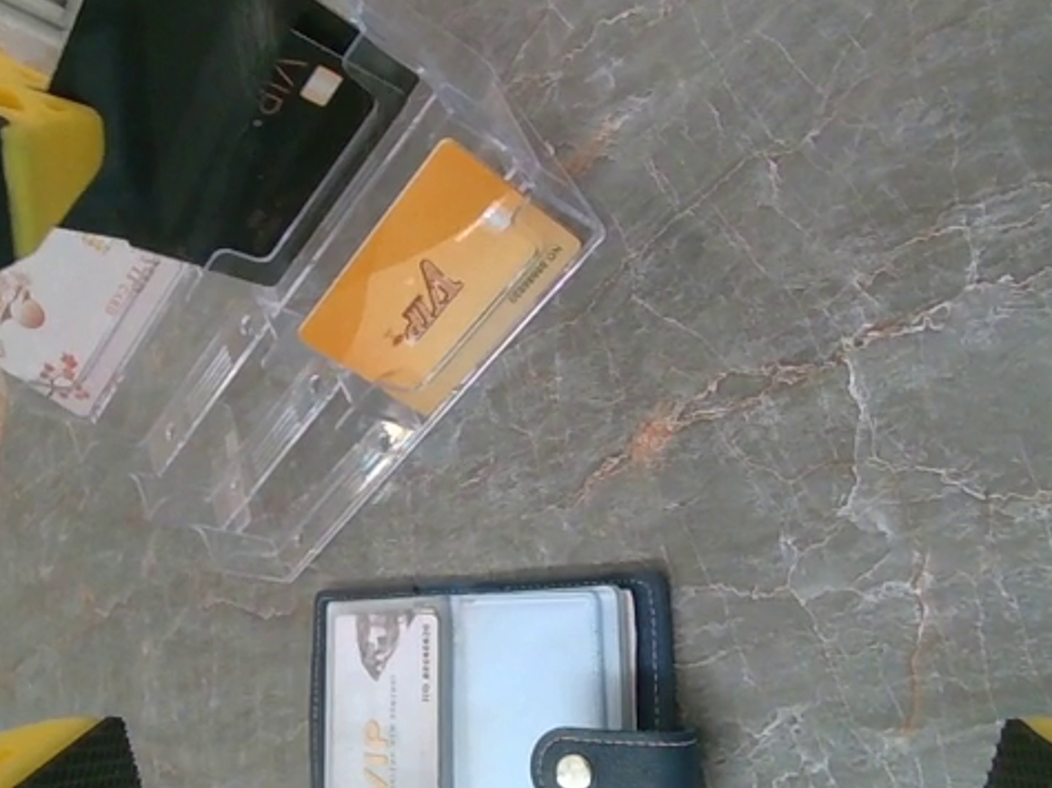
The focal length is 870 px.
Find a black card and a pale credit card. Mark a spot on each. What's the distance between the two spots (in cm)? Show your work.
Black card: at (216, 74), depth ≈ 23.8 cm
Pale credit card: at (382, 655), depth ≈ 30.1 cm
Gap in the image plane ≈ 18.0 cm
Depth gap = 30.1 − 23.8 = 6.3 cm
Distance = √(gap in the image plane² + depth gap²) = √(18.0² + 6.3²) = 19.1 cm
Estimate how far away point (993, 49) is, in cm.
20.6
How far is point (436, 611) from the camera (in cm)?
28.9
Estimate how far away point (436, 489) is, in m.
0.309
